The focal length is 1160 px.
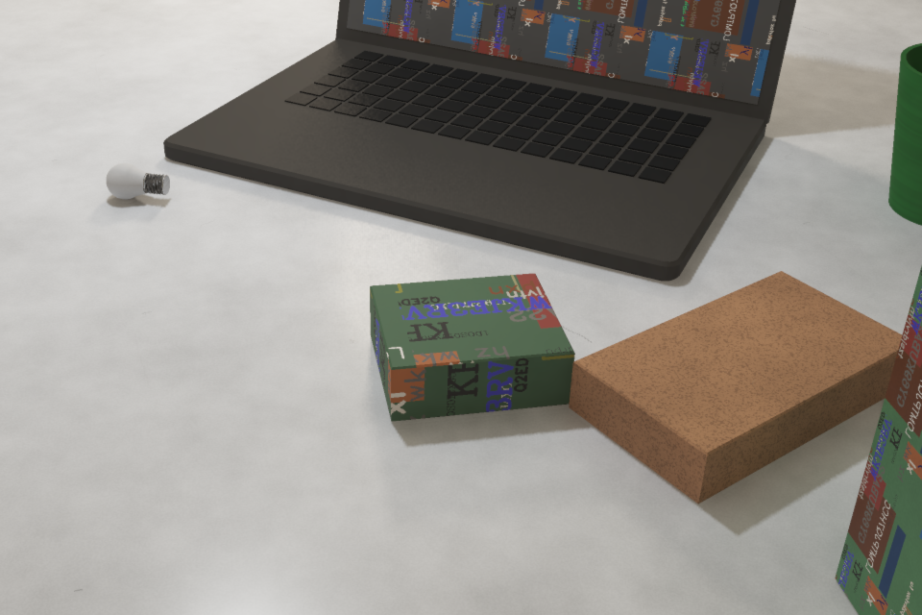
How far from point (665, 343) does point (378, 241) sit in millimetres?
193

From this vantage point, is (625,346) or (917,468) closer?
(917,468)

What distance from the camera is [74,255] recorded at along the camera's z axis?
0.619 meters

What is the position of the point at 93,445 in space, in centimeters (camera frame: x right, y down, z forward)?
(-15.4, 5.8, 48.6)

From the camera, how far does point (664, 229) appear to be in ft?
2.094

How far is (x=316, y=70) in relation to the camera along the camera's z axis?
82.7 cm

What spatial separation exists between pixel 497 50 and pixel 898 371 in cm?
51.7

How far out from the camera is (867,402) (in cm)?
52.0

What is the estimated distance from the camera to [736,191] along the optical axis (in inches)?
27.88

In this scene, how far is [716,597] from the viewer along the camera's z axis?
16.65 inches

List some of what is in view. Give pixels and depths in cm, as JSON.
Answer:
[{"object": "laptop", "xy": [520, 119], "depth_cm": 76.3}, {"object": "bulb", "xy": [134, 182], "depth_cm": 66.4}]

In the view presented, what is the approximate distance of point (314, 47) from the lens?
0.902 m

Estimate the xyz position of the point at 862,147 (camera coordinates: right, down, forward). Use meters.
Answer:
(0.267, -0.106, 0.770)

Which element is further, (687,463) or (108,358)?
(108,358)

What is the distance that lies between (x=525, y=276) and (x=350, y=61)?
0.348 m

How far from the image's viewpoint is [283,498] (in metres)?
0.461

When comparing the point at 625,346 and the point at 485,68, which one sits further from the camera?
the point at 485,68

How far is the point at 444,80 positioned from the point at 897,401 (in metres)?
0.500
